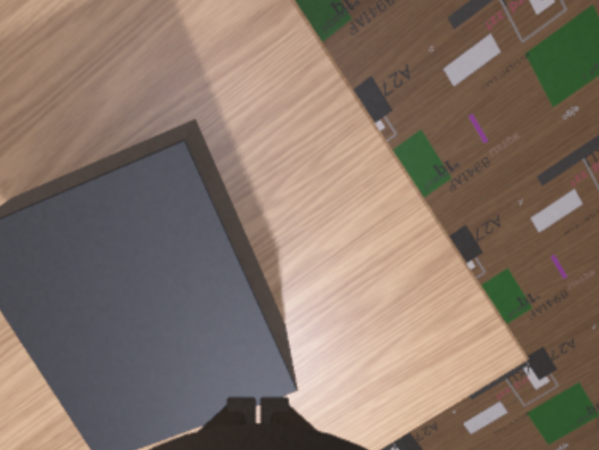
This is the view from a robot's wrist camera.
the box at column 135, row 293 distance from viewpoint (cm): 26.7
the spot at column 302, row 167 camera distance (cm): 33.8
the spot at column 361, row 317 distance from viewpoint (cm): 37.1
